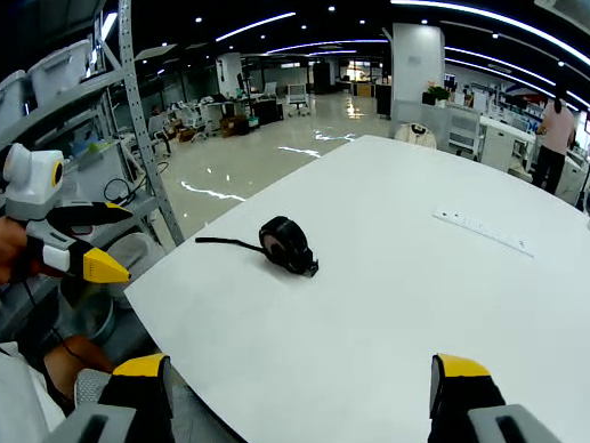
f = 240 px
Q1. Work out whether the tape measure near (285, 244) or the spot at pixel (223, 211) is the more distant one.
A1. spot at pixel (223, 211)

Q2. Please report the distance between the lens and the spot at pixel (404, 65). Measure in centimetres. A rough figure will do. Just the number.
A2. 433

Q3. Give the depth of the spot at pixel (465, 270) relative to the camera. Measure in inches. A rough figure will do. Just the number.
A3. 14

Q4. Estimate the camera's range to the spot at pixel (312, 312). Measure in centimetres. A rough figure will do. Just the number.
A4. 34

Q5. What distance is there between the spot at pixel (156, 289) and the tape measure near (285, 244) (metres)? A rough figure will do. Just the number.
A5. 0.27

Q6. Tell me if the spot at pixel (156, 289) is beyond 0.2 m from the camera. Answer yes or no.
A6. Yes.

